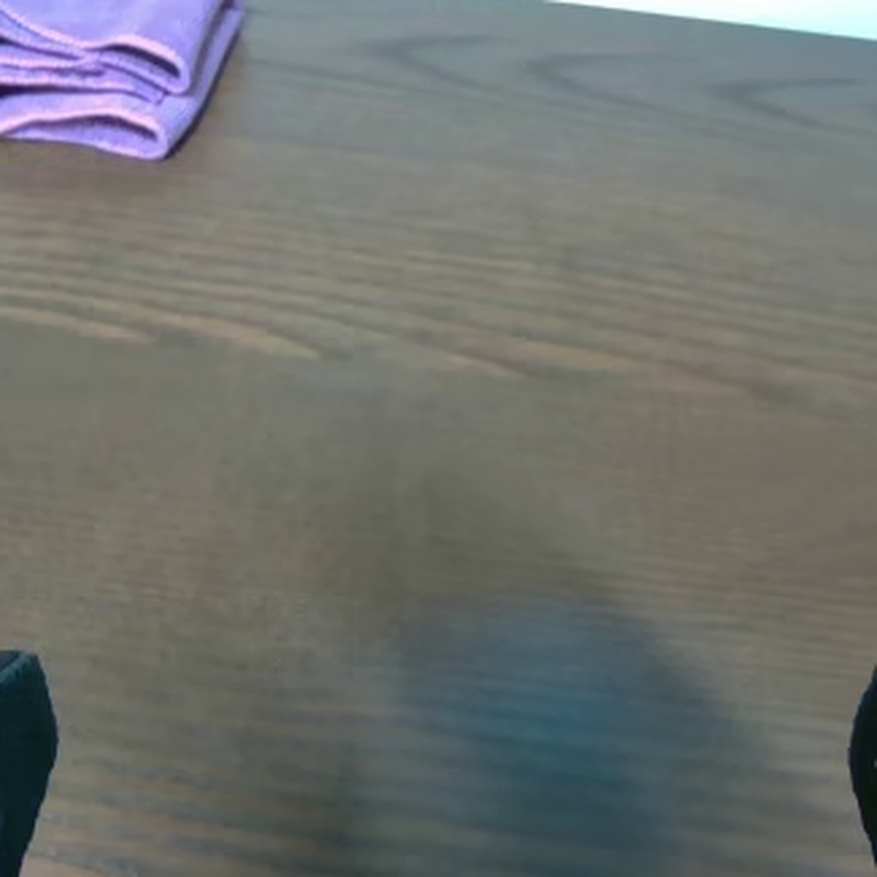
Compared with the fingertips, the purple cloth at (95, 49) sits off to the side by 15 cm left.
Along the tool axis, the purple cloth at (95, 49) sits beyond the tool tip by 33 cm.
Seen from the wrist camera, the purple cloth at (95, 49) sits off the gripper axis vertically, at 4 cm up.
